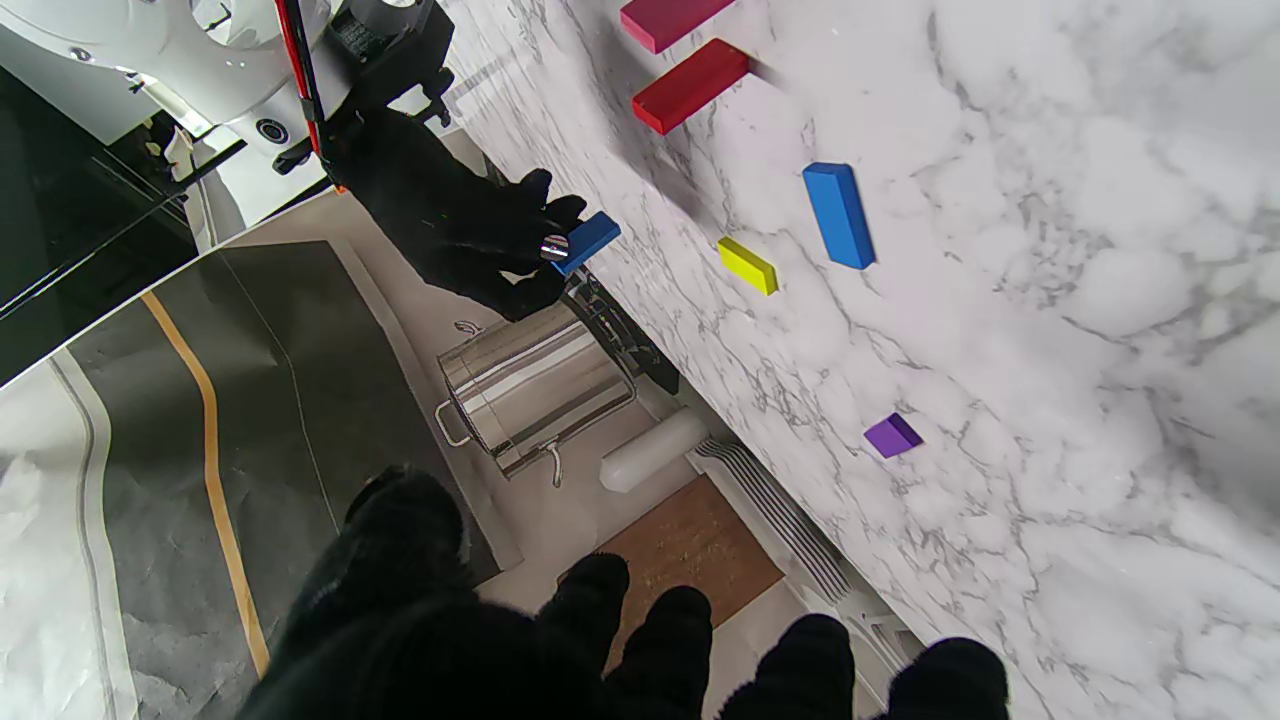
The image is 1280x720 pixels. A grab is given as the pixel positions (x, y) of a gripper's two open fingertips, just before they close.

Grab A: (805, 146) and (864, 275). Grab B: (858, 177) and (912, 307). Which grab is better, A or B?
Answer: A

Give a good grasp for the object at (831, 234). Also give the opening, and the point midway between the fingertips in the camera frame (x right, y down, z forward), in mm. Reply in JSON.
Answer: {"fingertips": [[805, 207], [883, 221]], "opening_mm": 44, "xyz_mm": [85, -67, 218]}

